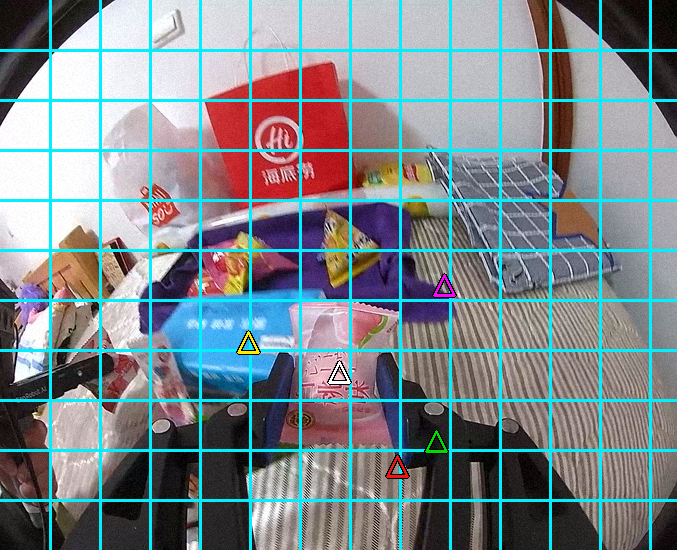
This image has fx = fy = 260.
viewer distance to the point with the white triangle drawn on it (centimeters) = 10.9
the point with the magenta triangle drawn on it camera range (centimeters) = 27.6
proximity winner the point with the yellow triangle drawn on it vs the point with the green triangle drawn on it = point with the green triangle drawn on it
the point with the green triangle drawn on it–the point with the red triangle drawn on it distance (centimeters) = 11.5
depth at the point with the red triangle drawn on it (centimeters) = 14.8
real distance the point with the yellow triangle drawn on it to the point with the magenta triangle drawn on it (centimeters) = 21.4
